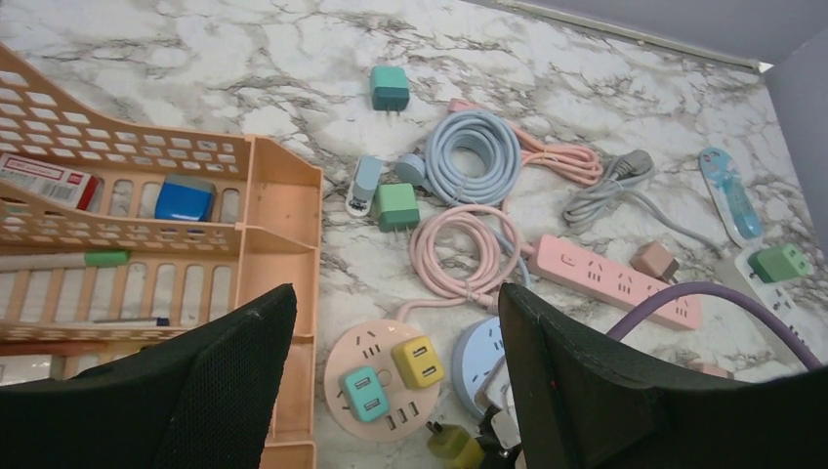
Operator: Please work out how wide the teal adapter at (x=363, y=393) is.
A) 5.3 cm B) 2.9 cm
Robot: B
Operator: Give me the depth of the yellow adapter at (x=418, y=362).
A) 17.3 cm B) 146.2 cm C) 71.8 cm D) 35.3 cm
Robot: D
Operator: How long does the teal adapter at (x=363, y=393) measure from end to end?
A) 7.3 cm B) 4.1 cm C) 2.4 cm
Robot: B
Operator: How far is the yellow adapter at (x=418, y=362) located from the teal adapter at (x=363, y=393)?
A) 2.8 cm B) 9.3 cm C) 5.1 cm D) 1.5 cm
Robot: C
